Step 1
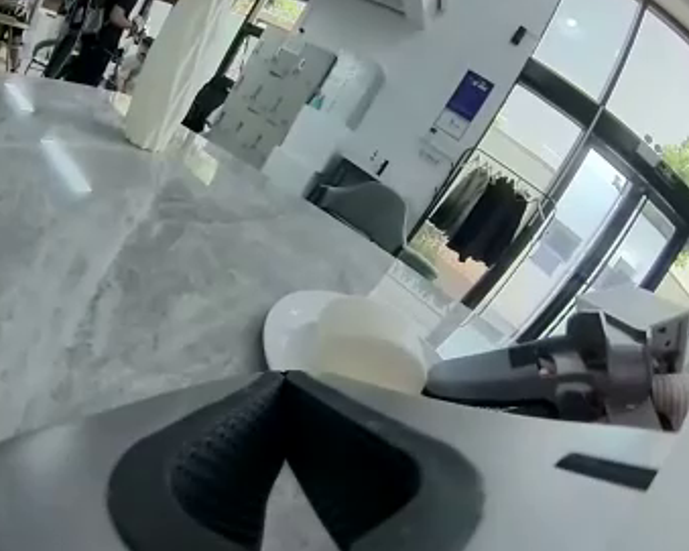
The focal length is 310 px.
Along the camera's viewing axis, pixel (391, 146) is 297cm out.
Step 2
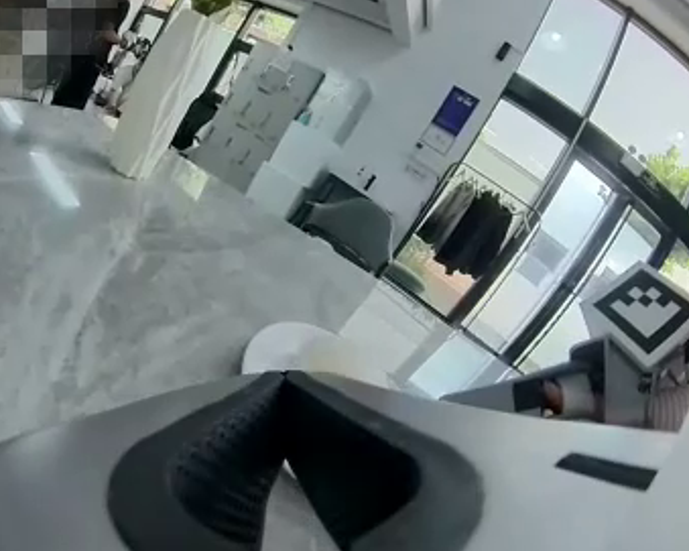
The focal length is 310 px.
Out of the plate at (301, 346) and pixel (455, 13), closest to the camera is the plate at (301, 346).
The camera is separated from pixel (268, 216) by 51cm.
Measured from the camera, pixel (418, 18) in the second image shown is 239cm away.
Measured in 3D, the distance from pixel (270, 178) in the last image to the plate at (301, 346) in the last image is 284cm.
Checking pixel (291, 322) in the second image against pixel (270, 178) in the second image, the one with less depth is pixel (291, 322) in the second image.
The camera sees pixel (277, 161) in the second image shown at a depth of 279cm.
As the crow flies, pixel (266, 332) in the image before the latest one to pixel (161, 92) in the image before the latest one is 27cm.
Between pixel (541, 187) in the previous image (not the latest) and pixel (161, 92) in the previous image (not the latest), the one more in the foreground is pixel (161, 92) in the previous image (not the latest).
